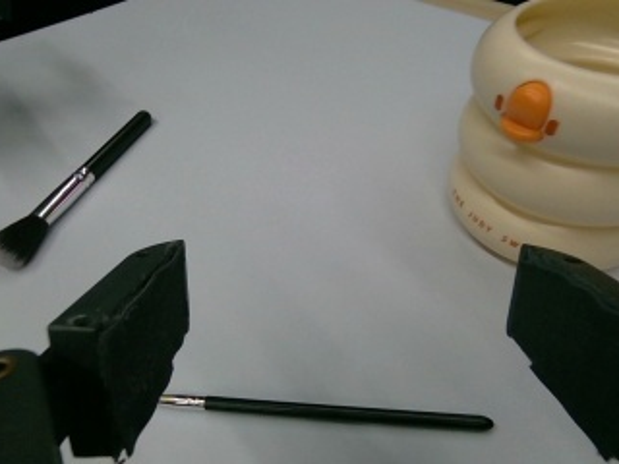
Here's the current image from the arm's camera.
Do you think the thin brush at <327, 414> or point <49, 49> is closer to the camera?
The thin brush at <327, 414>
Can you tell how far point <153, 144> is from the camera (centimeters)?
31.4cm
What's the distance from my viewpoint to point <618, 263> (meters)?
0.192m
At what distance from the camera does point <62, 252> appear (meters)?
0.248m
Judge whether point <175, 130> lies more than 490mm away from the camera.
No
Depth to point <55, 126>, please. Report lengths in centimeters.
34.3cm
